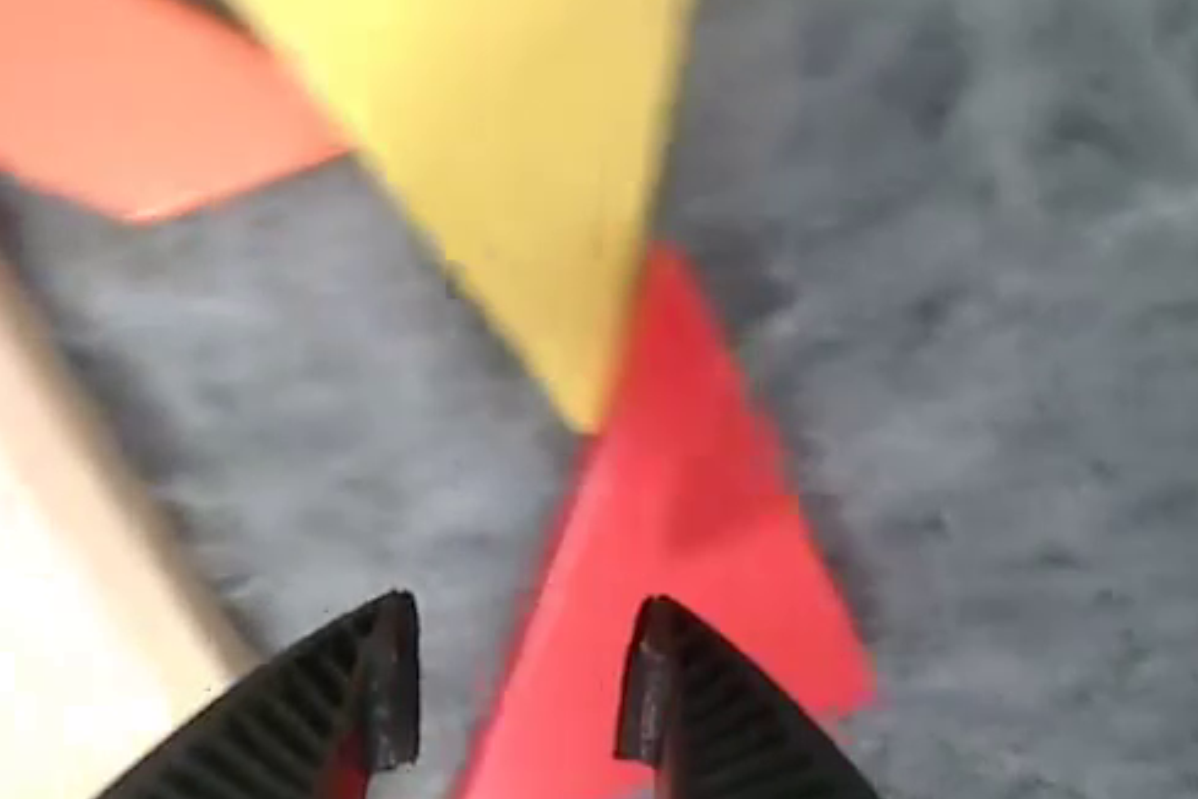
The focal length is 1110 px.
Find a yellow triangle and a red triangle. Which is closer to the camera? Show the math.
Yellow triangle: at (488, 20), depth ≈ 12.1 cm
Red triangle: at (684, 511), depth ≈ 15.2 cm
Comparison: 12.1 < 15.2
Closer: yellow triangle
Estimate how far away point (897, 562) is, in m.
0.15
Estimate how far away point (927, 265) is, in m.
0.14
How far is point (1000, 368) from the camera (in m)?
0.14
